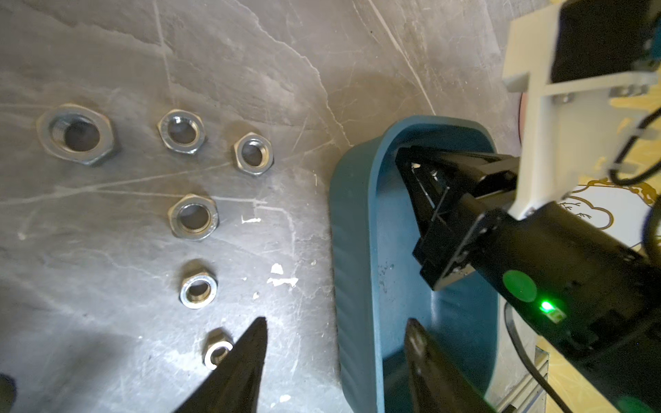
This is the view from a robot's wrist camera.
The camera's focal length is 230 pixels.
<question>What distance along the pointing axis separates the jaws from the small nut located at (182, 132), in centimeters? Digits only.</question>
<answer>7.3</answer>
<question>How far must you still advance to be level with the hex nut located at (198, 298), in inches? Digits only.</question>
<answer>1.4</answer>
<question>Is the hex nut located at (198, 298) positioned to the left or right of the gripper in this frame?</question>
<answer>left</answer>
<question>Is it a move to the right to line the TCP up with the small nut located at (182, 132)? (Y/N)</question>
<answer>N</answer>
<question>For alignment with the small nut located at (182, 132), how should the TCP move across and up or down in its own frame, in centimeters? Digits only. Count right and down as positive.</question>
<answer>(-8.6, -6.1)</answer>
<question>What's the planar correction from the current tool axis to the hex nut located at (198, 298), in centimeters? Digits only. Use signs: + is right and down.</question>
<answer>(-8.1, 2.4)</answer>
